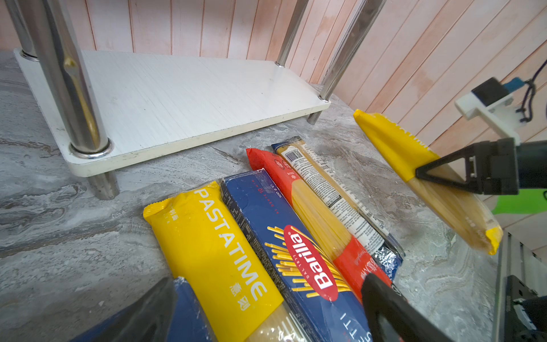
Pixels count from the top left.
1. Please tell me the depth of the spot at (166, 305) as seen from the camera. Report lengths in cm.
The z-distance from the camera to the spot at (166, 305) is 8.4 cm.
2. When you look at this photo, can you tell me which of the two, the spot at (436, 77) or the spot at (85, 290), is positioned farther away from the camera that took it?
Out of the spot at (436, 77) and the spot at (85, 290), the one further from the camera is the spot at (436, 77).
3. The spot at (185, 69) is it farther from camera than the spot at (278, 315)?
yes
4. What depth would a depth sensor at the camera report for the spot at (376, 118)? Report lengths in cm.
The depth of the spot at (376, 118) is 37.2 cm.
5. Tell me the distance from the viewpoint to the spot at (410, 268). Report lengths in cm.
In camera coordinates, the spot at (410, 268) has a depth of 31.4 cm.
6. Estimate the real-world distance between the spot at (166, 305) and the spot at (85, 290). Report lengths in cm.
The estimated distance from the spot at (85, 290) to the spot at (166, 305) is 14.1 cm.
